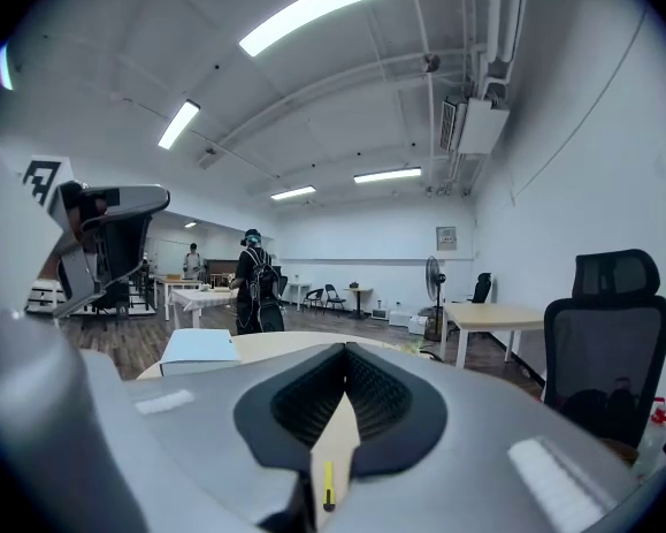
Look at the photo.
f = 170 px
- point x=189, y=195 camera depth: 10.5 ft
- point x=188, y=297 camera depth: 5.0 ft
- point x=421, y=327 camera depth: 10.5 ft
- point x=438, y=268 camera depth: 9.1 ft
